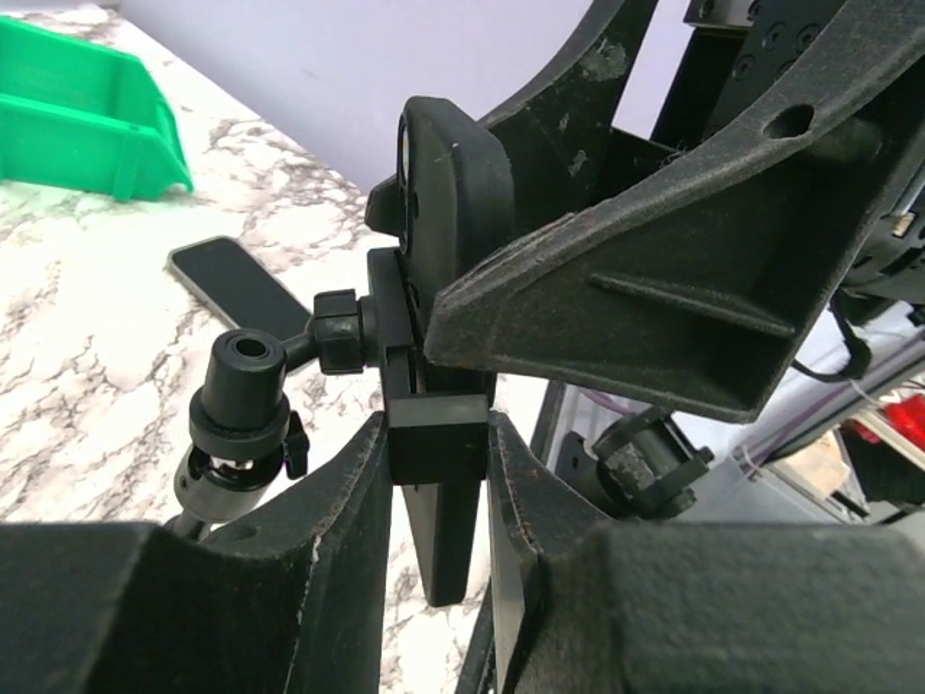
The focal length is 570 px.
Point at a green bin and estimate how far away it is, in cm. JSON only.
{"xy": [88, 123], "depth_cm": 43.8}
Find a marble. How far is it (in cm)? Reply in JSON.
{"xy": [104, 340], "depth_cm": 41.3}
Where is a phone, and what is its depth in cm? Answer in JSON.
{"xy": [217, 271], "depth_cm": 50.0}
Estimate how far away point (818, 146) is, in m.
0.107
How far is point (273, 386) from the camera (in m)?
0.165
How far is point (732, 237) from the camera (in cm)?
12.2
